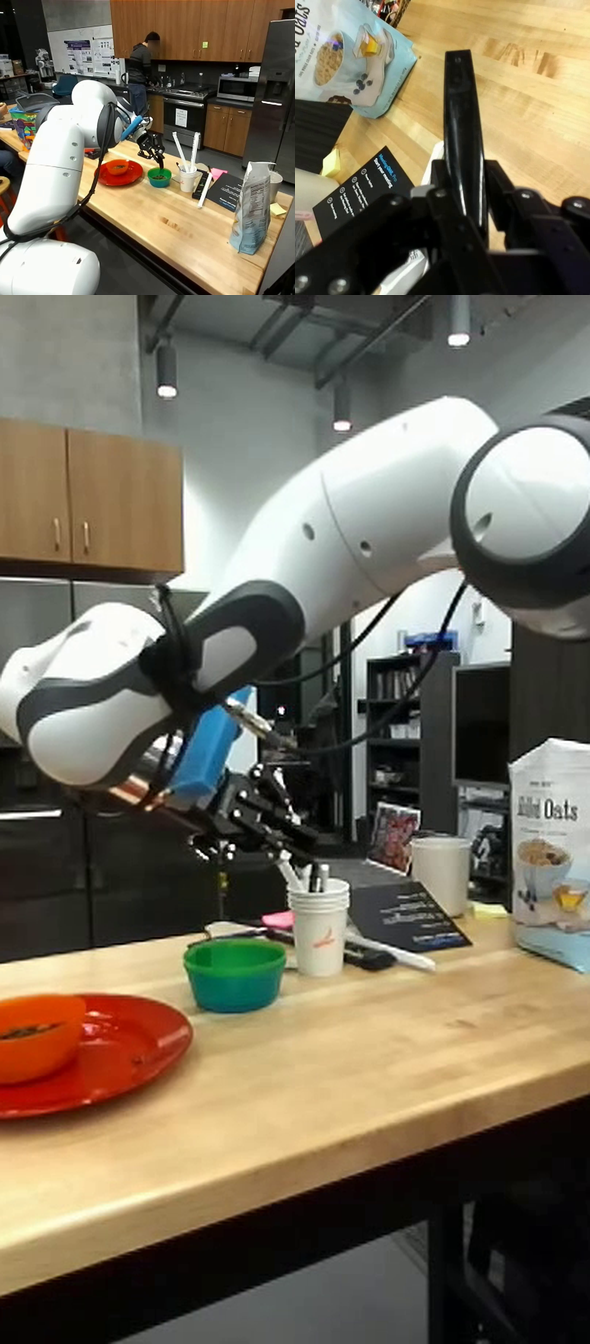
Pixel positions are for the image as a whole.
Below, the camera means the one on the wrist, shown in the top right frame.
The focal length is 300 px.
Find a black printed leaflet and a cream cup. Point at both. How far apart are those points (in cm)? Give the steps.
Black printed leaflet: at (367, 188), depth ≈ 48.9 cm
Cream cup: at (304, 194), depth ≈ 52.2 cm
Difference in the image plane ≈ 11.6 cm
Depth difference = 52.2 - 48.9 = 3.3 cm
Distance = √(difference in the image plane² + depth difference²) = √(11.6² + 3.3²) = 12.1 cm
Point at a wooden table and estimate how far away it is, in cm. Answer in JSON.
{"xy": [580, 122], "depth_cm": 30.4}
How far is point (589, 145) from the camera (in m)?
0.293
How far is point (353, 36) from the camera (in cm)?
45.0
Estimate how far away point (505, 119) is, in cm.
36.7
